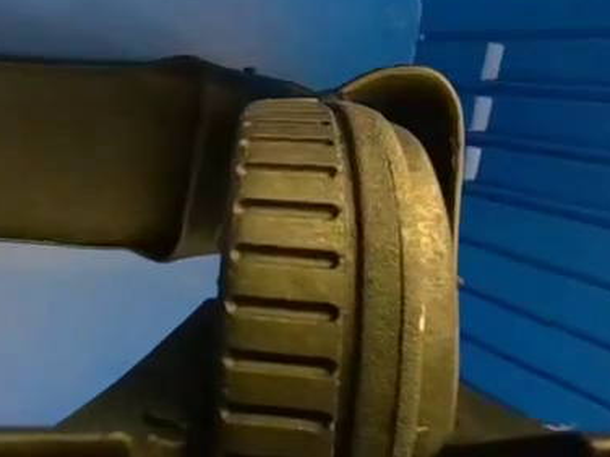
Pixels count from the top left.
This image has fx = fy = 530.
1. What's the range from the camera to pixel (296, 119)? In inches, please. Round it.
Around 3 inches.
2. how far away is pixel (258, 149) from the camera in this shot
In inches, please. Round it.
3 inches.
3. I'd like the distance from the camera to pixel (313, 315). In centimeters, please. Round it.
That's 6 centimeters.
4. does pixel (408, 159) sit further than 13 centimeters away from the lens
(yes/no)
no
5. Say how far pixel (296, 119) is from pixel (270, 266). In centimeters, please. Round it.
3 centimeters or so.
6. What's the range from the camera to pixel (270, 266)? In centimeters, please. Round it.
6 centimeters from the camera.
